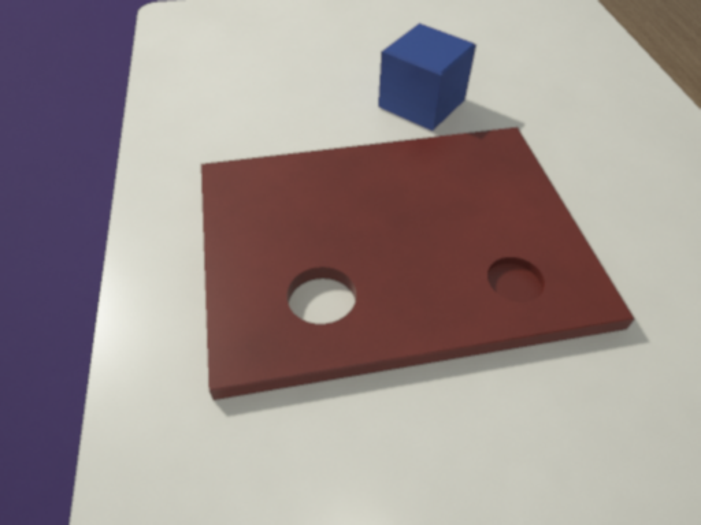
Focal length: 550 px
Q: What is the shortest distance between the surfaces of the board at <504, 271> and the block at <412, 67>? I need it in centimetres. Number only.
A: 1.4
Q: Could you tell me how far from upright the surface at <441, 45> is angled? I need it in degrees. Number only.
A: 90
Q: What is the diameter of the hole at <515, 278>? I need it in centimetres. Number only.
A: 2.6
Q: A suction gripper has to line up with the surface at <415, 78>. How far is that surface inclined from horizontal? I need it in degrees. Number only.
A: 90
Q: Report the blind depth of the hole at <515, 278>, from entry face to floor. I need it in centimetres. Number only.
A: 0.5
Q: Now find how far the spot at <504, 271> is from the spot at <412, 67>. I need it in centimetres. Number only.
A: 13.2
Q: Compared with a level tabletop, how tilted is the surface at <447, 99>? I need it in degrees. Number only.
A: 90
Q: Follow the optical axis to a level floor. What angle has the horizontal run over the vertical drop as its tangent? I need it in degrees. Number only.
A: 39
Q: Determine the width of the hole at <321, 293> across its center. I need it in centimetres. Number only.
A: 3.1
